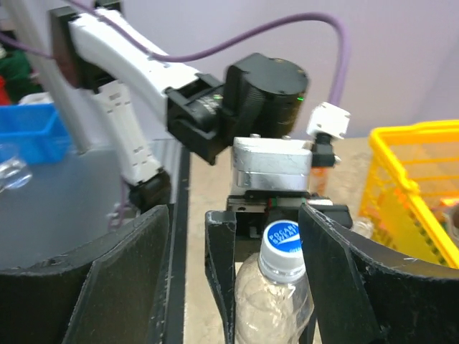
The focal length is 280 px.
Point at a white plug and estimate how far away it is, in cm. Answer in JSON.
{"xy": [328, 118], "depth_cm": 17.0}
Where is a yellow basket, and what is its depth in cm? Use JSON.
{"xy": [413, 172], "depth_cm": 58.2}
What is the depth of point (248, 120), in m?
0.24
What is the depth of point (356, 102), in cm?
83.2
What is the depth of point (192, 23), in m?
0.65
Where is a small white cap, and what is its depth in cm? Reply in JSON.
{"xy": [281, 261], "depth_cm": 16.9}
